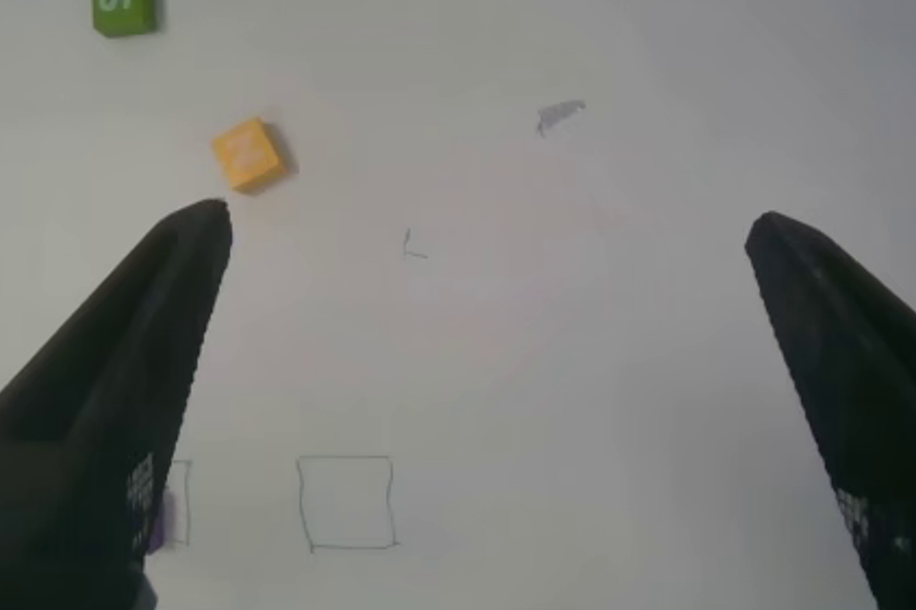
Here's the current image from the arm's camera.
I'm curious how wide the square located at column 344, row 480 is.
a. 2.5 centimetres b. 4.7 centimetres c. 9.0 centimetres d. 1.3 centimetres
b
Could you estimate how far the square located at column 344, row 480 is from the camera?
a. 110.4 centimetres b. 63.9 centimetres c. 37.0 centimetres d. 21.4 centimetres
c
